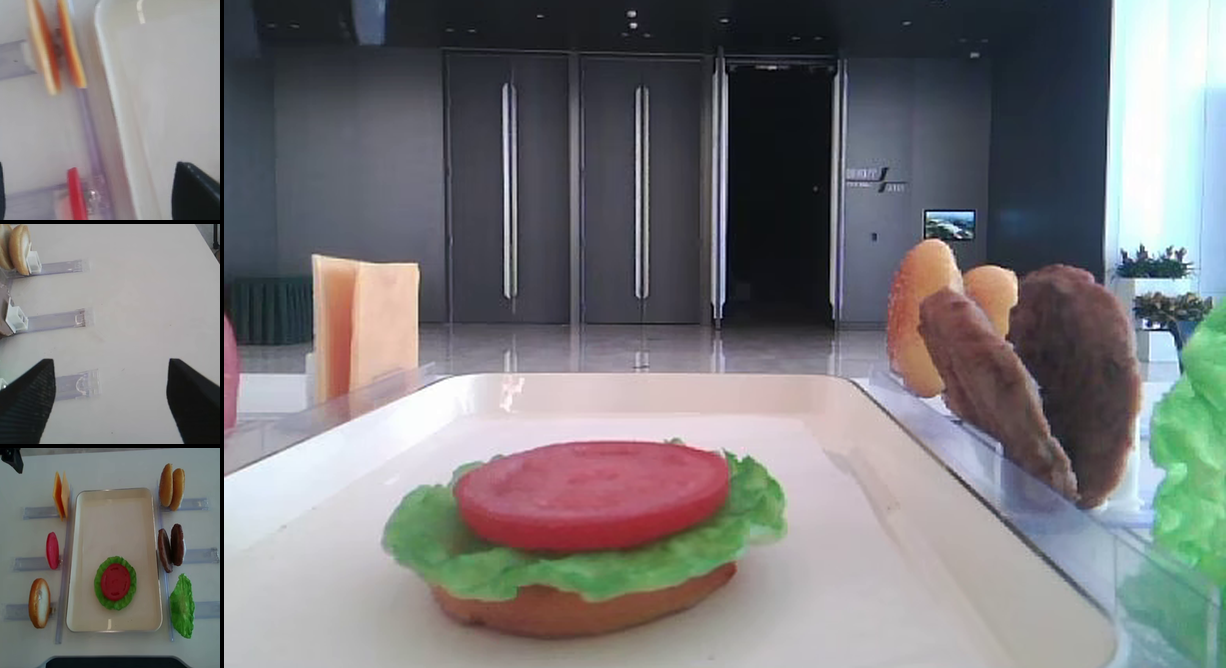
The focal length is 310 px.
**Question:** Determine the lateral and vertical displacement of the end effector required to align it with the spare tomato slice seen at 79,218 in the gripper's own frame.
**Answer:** Left: 0.2 inches / down: 4.0 inches

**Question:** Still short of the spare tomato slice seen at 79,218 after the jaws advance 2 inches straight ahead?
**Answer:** Yes

